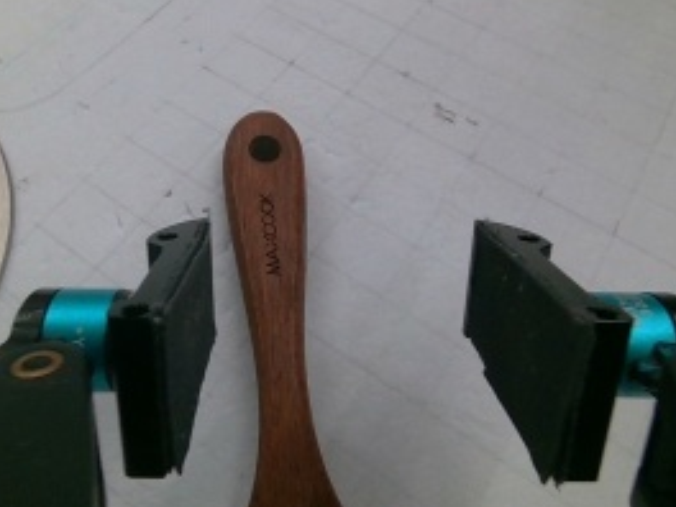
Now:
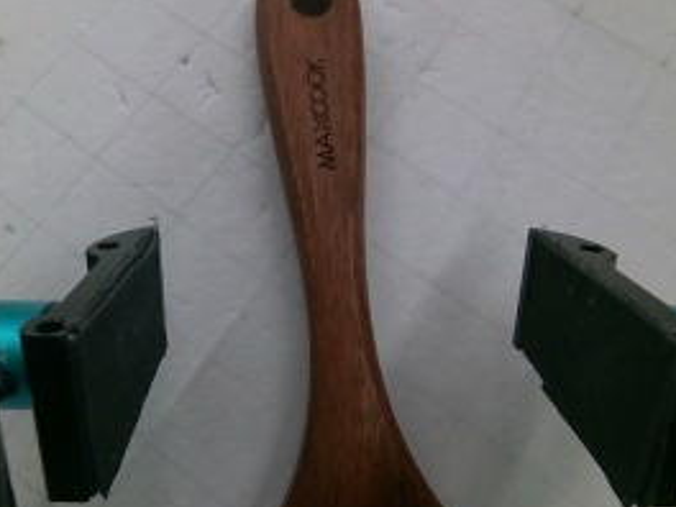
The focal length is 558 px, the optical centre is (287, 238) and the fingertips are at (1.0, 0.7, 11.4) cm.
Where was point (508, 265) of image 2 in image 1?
[422, 351]
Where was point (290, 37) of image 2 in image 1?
[248, 177]
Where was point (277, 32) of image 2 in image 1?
[239, 173]
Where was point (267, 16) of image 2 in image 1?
[232, 161]
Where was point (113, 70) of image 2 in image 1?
[113, 201]
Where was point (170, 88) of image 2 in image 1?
[156, 215]
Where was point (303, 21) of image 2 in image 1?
[258, 166]
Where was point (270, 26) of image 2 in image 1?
[233, 169]
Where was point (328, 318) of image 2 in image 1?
[272, 390]
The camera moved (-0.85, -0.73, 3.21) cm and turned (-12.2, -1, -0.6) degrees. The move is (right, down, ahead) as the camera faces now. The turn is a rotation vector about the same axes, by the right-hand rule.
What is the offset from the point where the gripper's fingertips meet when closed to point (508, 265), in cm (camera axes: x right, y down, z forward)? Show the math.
In image 1: (422, 351)
Lens distortion: small
With the camera's turn undone = (422, 351) rotated by (12.2, 1, 0.6) degrees = (429, 232)
Parallax in x = 429 − 508 = -79 px
Pixels from centre = 429 − 287 = 142 px
Depth = (focal length × move right − pixels from centre × move ahead) ÷ parallax = (558 × (-0.85) − 142 × 3.21) ÷ (-79) = (-474.3 − 455.82) ÷ (-79) = -930.12 ÷ (-79) = 11.8 cm
Right of the camera = (x − centre x) × depth ÷ focal length = (508 − 287) × 11.8 ÷ 558 = 4.7 cm
Down from the camera = (y − centre y) × depth ÷ focal length = (265 − 238) × 11.8 ÷ 558 = 0.6 cm
Offset = (right, down, depth) − fingertips = (4.7, 0.6, 11.8) − (1.0, 0.7, 11.4) = (3.7, -0.1, 0.4) cm
Would closing now pinch that exact spot? maybe
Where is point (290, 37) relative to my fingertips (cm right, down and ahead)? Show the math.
In image 1: (248, 177)
Lens distortion: small
With the camera's turn undone = (248, 177) rotated by (12.2, 1, 0.6) degrees = (257, 52)
Parallax in x = 257 − 290 = -33 px
Pixels from centre = 257 − 287 = -30 px
Depth = (focal length × move right − pixels from centre × move ahead) ÷ parallax = (558 × (-0.85) − (-30) × 3.21) ÷ (-33) = (-474.3 − (-96.3)) ÷ (-33) = -378 ÷ (-33) = 11.5 cm
Right of the camera = (x − centre x) × depth ÷ focal length = (290 − 287) × 11.5 ÷ 558 = 0.1 cm
Down from the camera = (y − centre y) × depth ÷ focal length = (37 − 238) × 11.5 ÷ 558 = -4.1 cm
Offset = (right, down, depth) − fingertips = (0.1, -4.1, 11.5) − (1.0, 0.7, 11.4) = (-0.9, -4.8, 0.1) cm
Would closing now pinch that exact spot? no
